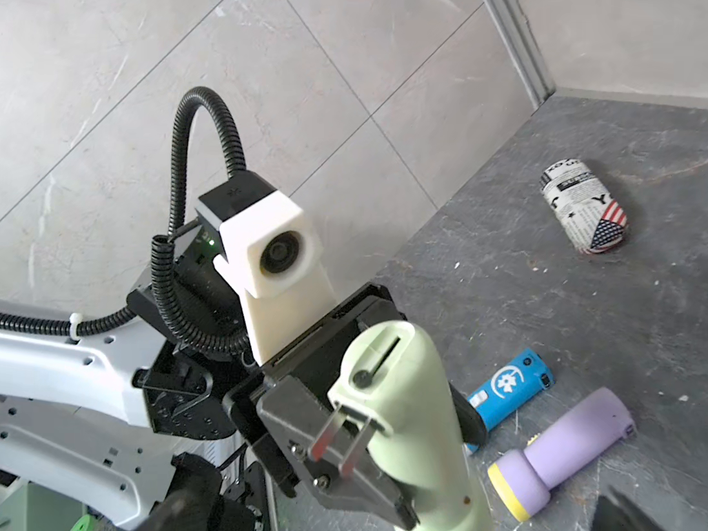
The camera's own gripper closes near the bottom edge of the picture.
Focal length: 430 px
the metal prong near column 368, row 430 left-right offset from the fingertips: 1.2 cm to the left
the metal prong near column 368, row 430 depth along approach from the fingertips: 3.7 cm
